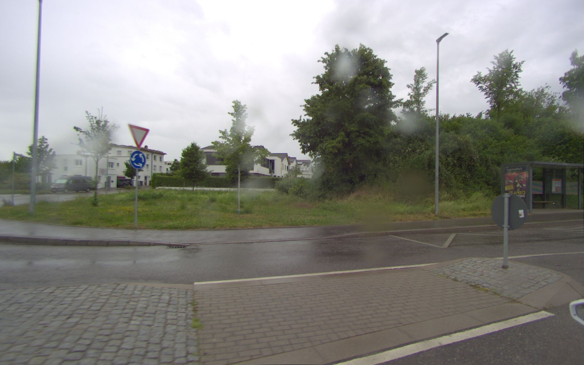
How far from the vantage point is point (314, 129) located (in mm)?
20146

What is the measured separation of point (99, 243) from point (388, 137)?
20.1 m

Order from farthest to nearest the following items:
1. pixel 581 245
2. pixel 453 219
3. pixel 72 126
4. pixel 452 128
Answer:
pixel 452 128, pixel 72 126, pixel 453 219, pixel 581 245

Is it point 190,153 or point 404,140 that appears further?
point 190,153

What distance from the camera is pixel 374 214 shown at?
1351 centimetres

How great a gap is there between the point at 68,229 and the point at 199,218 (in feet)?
14.3

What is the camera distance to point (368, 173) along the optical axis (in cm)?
2011

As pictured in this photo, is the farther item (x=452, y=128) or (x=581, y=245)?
(x=452, y=128)

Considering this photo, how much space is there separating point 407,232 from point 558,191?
45.4ft

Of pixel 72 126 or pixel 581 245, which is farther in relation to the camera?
pixel 72 126

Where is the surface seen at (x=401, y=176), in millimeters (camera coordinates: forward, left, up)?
(18839, -6727, 478)

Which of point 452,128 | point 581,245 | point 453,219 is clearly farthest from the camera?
point 452,128

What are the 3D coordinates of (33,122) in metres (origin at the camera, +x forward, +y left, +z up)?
(11.20, 9.74, 2.26)

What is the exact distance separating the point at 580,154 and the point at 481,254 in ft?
65.7

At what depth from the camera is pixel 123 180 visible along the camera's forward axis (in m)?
63.2

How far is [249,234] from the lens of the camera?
9.65 metres

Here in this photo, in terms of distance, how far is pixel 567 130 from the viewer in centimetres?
2010

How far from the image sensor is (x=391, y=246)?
25.1 ft

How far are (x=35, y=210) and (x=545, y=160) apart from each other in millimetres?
27068

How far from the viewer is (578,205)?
17.4 meters

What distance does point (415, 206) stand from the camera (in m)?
14.5

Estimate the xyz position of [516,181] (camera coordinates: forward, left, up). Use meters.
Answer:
(15.76, -11.69, 0.18)

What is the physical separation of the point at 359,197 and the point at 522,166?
8389 mm
